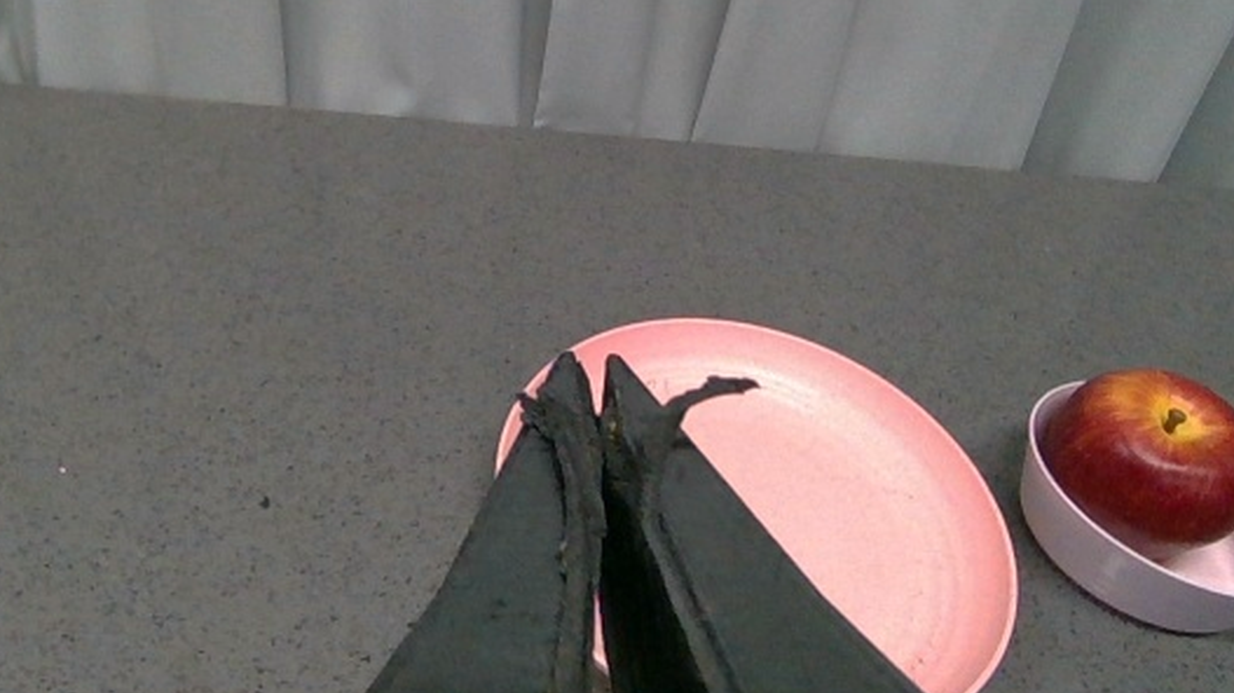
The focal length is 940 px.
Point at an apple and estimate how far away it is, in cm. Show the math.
Pixel: (1139, 446)
Edges: (1140, 371), (1140, 551)
Size in the image = 551 - 371 = 180 px
Physical size: about 8.0 cm
Depth = focal length * physical size / size in the image = 940 * 8.0 / 180 = 41.8 cm
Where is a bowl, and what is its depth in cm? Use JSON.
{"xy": [1185, 593], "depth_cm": 38.7}
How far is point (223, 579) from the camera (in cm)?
39.6
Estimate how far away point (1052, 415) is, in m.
0.455
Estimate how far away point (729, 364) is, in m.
0.503
